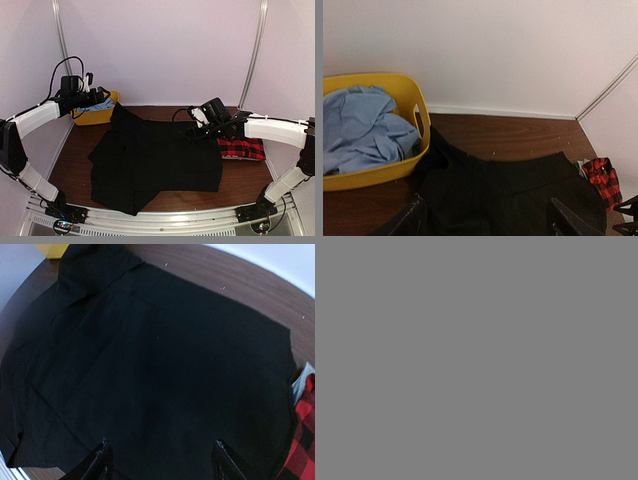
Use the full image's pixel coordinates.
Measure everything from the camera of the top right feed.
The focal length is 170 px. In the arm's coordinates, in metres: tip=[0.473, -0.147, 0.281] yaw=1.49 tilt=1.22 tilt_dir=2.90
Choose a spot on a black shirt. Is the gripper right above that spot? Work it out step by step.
Black shirt: at (509, 197)
Where the gripper would land: (433, 233)
Gap right in the image ≈ 0.174 m
Gap up in the image ≈ 0.106 m
Image right, in the arm's axes = (cos(yaw), sin(yaw)) = (cos(1.49), sin(1.49)) = (0.081, 0.997)
Image up, in the arm's axes = (-sin(yaw), cos(yaw)) = (-0.997, 0.081)
Move = gap right × image right + gap up × image up = 0.174 × (0.081, 0.997) + 0.106 × (-0.997, 0.081) = (-0.092, 0.182) m
New position = tip + move = (0.473, -0.147) + (-0.092, 0.182) = (0.381, 0.035) m
Length of the move = √((-0.092)² + 0.182²) = 0.204 m
Lined up (within 0.02 m)? 0.204 ≥ 0.02, so no
